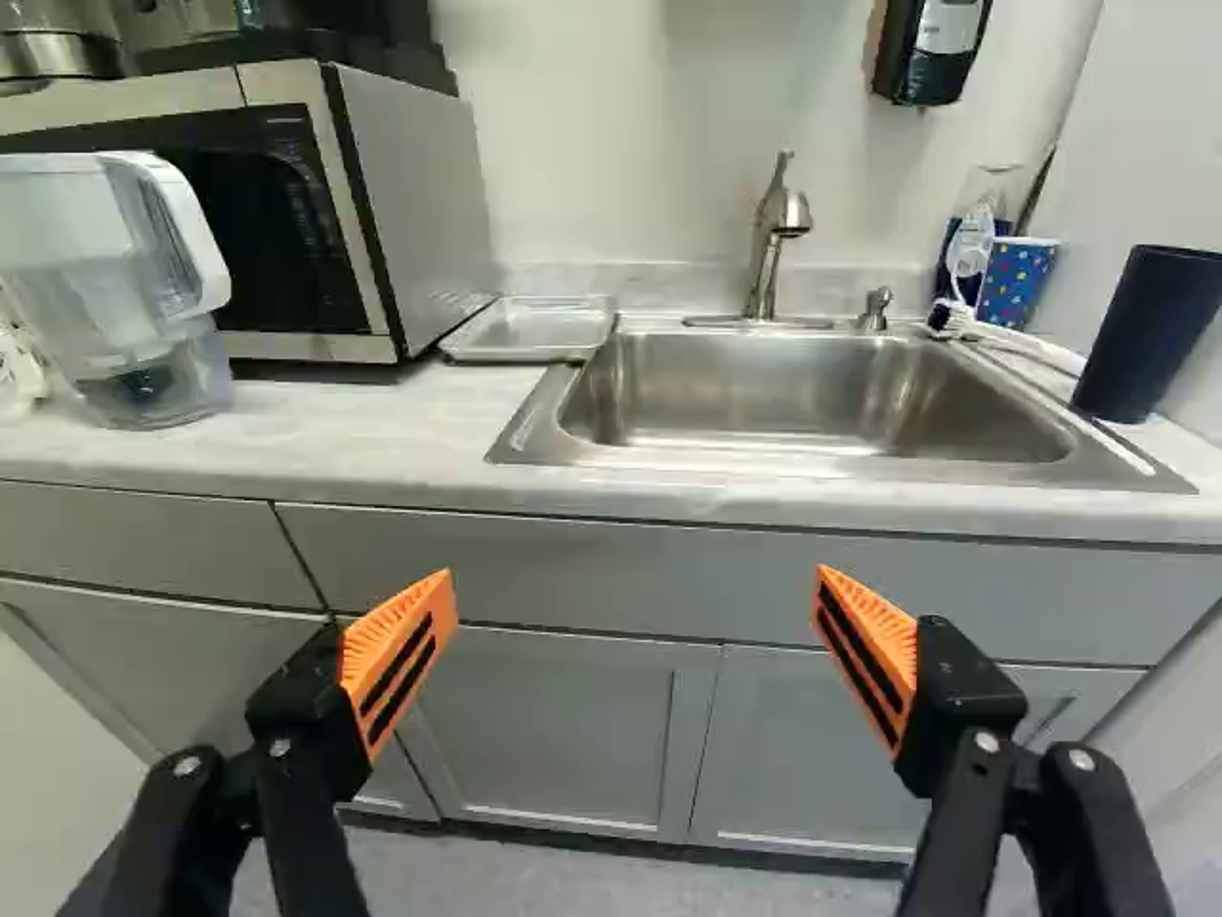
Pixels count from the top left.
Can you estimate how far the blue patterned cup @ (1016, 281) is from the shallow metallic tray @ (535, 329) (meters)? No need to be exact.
~0.73m
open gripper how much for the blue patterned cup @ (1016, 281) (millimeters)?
~88mm
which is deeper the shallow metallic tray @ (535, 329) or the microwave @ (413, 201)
the shallow metallic tray
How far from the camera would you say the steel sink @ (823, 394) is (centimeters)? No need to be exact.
~79cm
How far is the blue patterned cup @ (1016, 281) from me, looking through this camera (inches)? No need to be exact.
~26in
